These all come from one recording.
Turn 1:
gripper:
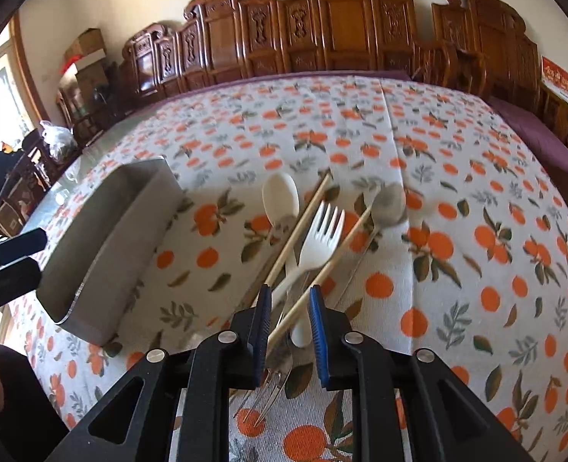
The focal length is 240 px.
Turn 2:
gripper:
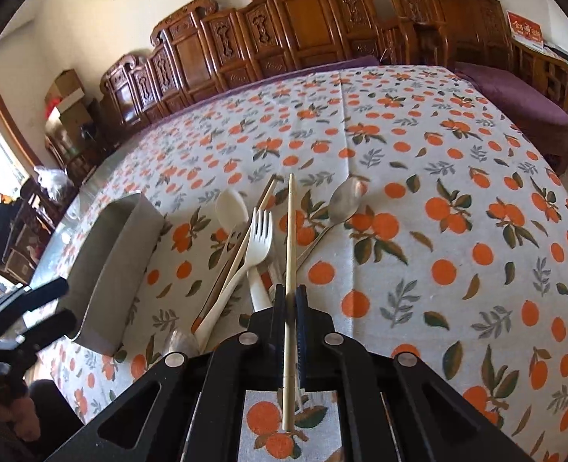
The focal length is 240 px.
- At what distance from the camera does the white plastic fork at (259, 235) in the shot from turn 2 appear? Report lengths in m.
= 0.200
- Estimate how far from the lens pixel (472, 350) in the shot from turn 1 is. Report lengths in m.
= 0.106
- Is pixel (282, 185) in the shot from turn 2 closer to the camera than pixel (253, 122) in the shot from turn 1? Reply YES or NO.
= YES
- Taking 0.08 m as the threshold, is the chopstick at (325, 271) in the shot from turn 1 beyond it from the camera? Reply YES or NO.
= YES
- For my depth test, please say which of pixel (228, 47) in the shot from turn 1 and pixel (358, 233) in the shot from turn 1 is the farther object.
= pixel (228, 47) in the shot from turn 1
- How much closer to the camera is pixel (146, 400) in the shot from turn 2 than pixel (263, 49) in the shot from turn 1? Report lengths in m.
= 0.961
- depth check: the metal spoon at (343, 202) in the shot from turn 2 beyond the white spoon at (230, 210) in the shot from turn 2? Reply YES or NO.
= NO
